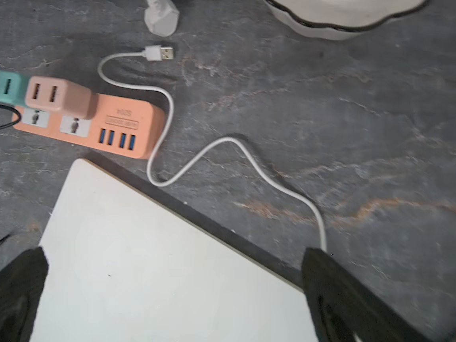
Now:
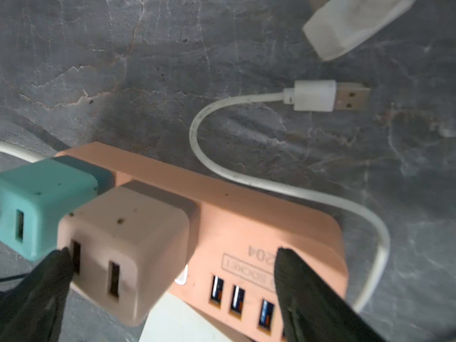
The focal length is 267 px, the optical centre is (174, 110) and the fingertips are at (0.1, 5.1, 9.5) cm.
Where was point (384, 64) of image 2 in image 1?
[181, 41]
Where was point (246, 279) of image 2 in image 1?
[115, 125]
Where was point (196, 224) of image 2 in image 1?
[95, 102]
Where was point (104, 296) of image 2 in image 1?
[45, 101]
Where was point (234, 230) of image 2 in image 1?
[112, 103]
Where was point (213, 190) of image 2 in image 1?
[105, 88]
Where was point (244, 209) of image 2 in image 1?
[117, 93]
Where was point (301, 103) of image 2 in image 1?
[148, 56]
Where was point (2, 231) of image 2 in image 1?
out of view
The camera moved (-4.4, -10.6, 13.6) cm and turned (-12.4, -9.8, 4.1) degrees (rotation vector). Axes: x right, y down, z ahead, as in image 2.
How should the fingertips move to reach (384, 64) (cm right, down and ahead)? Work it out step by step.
In image 1: (181, 41)
Lens distortion: small
Without the rotation = (181, 41) rotated by (12.4, 9.8, -4.1) degrees = (222, -30)
Disparity in x = 222 - 384 = -162 px
Pixels from centre = 222 - 174 = 48 px
Depth = (focal length * move right - pixels from centre * move ahead) / disparity = (267 * (-4.4) - 48 * 13.6) / (-162) = (-1174.8 - 652.8) / (-162) = -1827.6 / (-162) = 11.3 cm
Right of the camera = (x - centre x) * depth / focal length = (384 - 174) * 11.3 / 267 = 8.9 cm
Down from the camera = (y - centre y) * depth / focal length = (64 - 110) * 11.3 / 267 = -1.9 cm
Offset = (right, down, depth) - fingertips = (8.9, -1.9, 11.3) - (0.1, 5.1, 9.5) = (8.8, -7.0, 1.8) cm
Would the fingertips close on that exact spot? no
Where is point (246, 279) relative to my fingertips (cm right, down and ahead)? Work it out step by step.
In image 1: (115, 125)
Lens distortion: small
Without the rotation = (115, 125) rotated by (12.4, 9.8, -4.1) degrees = (161, 70)
Disparity in y = 70 - 279 = -209 px
Pixels from centre = 70 - 110 = -40 px
Depth = (focal length * move down - pixels from centre * move ahead) / disparity = (267 * (-10.6) - (-40) * 13.6) / (-209) = (-2830.2 - (-544)) / (-209) = -2286.2 / (-209) = 10.9 cm
Right of the camera ~ 2.9 cm
Down from the camera ~ 6.4 cm
Offset = (right, down, depth) - fingertips = (2.9, 6.4, 10.9) - (0.1, 5.1, 9.5) = (2.8, 1.3, 1.4) cm
Would the fingertips close on that exact spot? no
